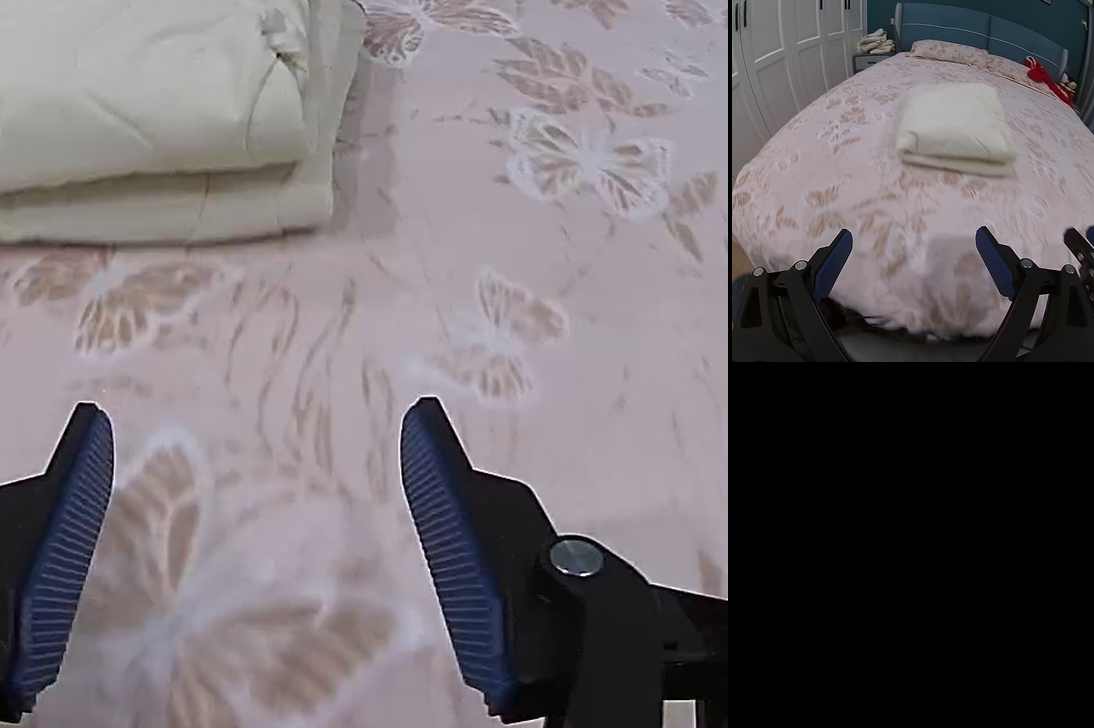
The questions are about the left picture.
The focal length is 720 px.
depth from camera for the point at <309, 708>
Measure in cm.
23.0 cm.
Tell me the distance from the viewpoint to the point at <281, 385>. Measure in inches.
12.2 in.
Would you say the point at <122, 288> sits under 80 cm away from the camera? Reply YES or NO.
YES.
